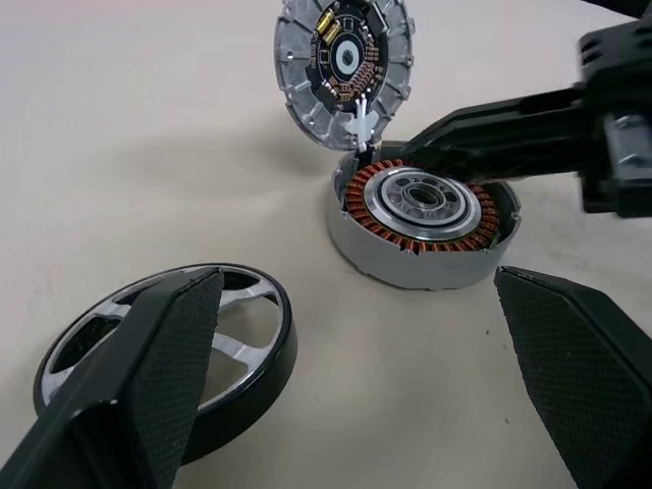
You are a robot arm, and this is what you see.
What's the camera depth reading for the spot at pixel (220, 425)? Answer in cm. Close to 10.7 cm.
How far does the spot at pixel (68, 296) lie from the point of view of this shot? Answer in cm. The depth is 17.0 cm.
Say the depth of the spoked rotor at (267, 381). Answer in cm. Looks like 11.7 cm.
Work out how far the spoked rotor at (267, 381) is from the motor housing at (408, 267). Answer in cm. Best guess: 8.6 cm.
Depth of the motor housing at (408, 267) from the viewer? Answer in cm. About 17.7 cm from the camera.
What depth does the camera see the spot at pixel (526, 306) at? Answer in cm. That's 8.9 cm.
camera to the spot at pixel (379, 341) longer than camera to the spot at pixel (626, 326)? Answer yes or no. yes
